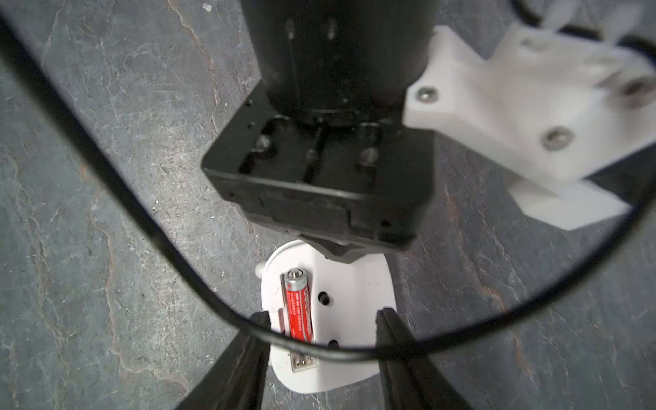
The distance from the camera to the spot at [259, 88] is 8 cm.
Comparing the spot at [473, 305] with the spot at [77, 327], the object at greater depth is the spot at [473, 305].
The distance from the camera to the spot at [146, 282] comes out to 17 cm.
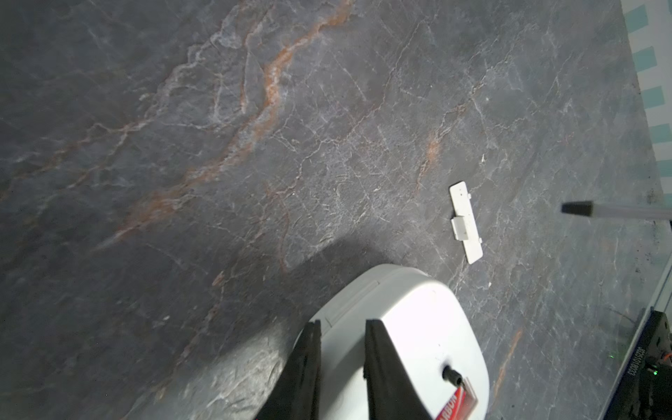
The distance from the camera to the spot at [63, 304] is 9 cm.
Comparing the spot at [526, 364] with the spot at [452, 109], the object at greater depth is the spot at [526, 364].
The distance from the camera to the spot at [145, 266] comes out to 10 cm.
